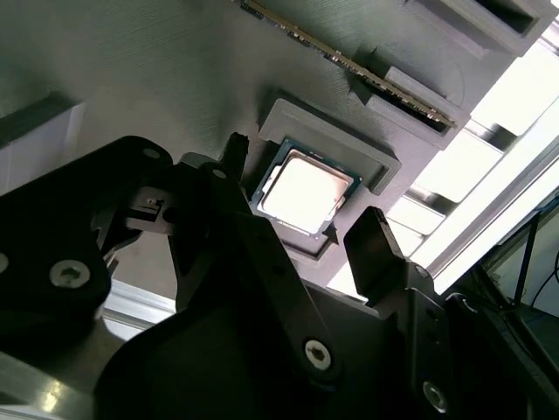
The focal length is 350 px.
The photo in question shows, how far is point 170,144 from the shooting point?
14.9 centimetres

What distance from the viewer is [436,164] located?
0.162 meters

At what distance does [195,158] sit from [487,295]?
1.164m

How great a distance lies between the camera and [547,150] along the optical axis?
0.159 m

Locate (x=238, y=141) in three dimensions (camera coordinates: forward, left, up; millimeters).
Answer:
(136, 16, 26)

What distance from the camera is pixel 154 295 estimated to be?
0.209 m

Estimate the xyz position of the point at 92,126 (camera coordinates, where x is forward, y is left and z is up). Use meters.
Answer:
(0.144, 0.078, 0.034)

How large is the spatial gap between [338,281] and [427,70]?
120mm

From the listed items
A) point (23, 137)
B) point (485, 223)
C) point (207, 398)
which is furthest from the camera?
point (485, 223)

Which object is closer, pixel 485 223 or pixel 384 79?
pixel 384 79

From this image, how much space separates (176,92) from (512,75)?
0.137m

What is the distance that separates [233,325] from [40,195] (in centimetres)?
5.1

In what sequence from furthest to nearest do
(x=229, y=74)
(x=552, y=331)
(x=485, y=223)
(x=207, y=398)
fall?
(x=552, y=331) → (x=485, y=223) → (x=229, y=74) → (x=207, y=398)

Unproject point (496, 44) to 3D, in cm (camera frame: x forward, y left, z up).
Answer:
(11.0, -7.0, 5.3)

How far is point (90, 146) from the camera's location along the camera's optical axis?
0.489ft

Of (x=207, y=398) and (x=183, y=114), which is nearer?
(x=207, y=398)

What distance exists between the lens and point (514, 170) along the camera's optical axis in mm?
164

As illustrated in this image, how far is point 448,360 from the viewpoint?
7.8cm

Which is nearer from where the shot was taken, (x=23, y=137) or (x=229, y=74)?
(x=23, y=137)

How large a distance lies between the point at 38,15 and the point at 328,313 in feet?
0.463

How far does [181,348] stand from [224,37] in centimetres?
10.9

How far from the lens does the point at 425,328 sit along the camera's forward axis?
0.086 m

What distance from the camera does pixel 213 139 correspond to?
14.7 cm
